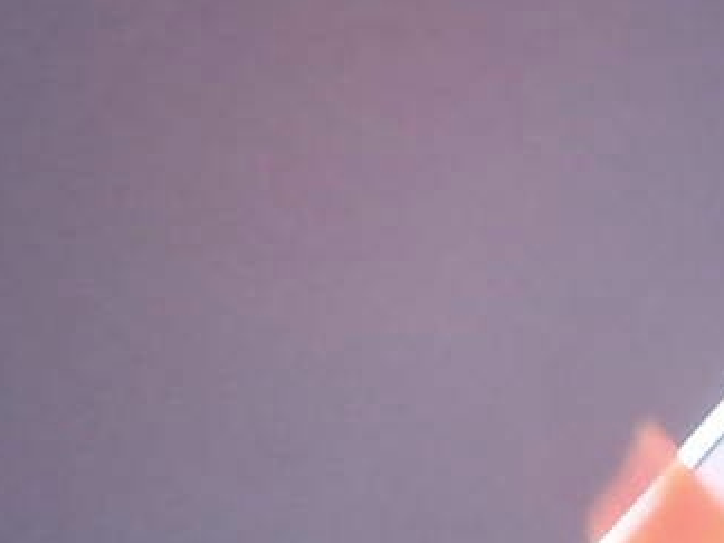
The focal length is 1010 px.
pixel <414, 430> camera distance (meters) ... 0.362
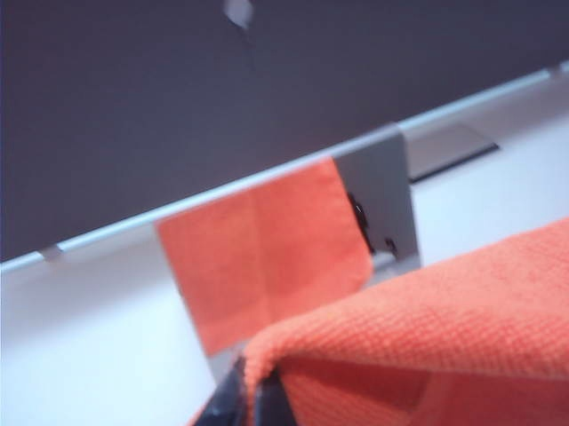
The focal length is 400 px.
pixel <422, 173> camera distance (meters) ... 0.622
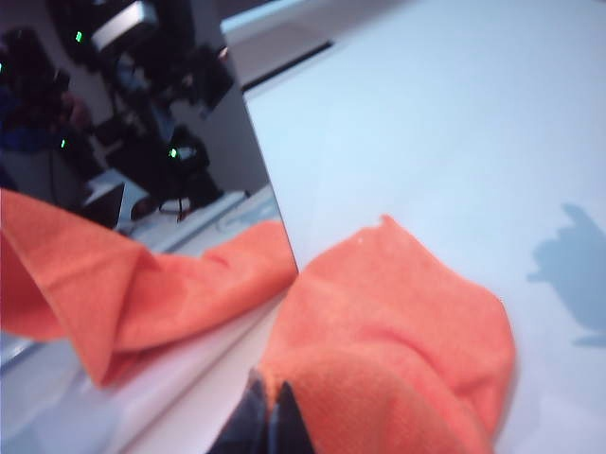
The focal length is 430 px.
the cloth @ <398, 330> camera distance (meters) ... 0.275
